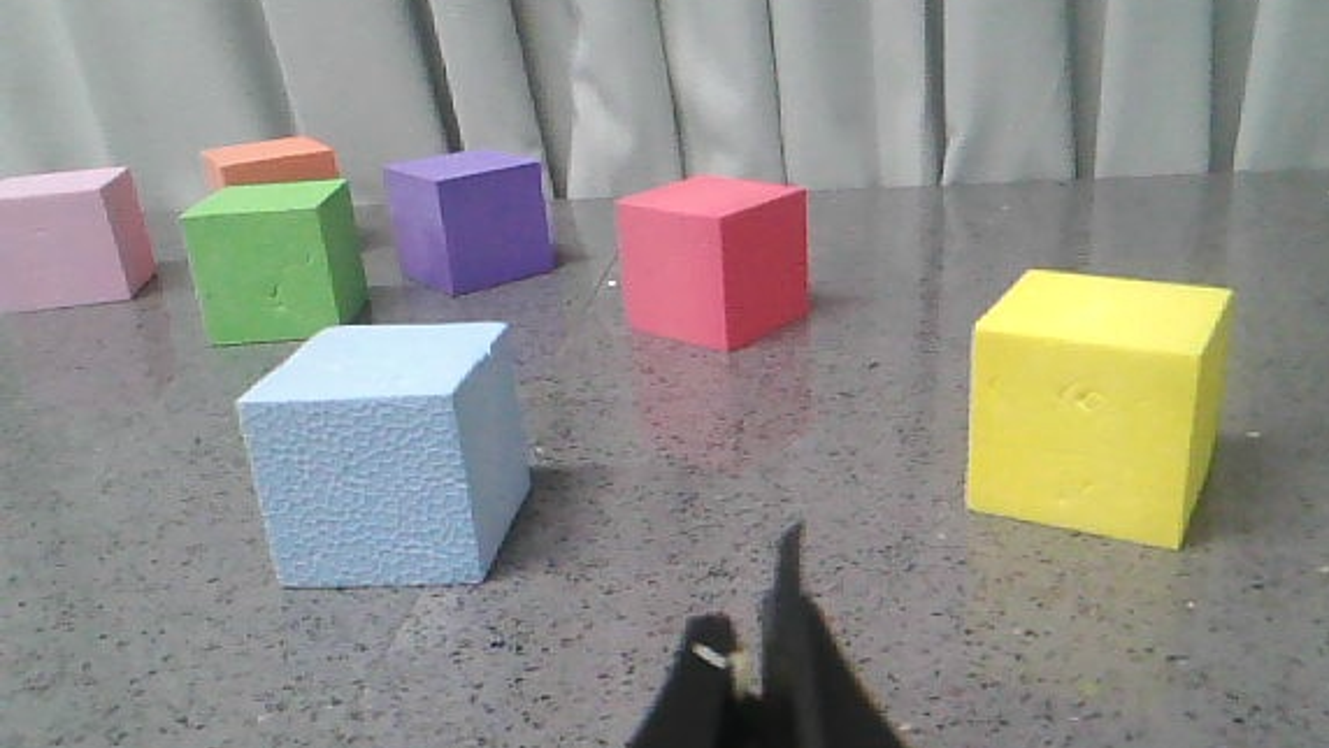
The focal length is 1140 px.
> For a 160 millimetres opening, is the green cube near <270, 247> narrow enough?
yes
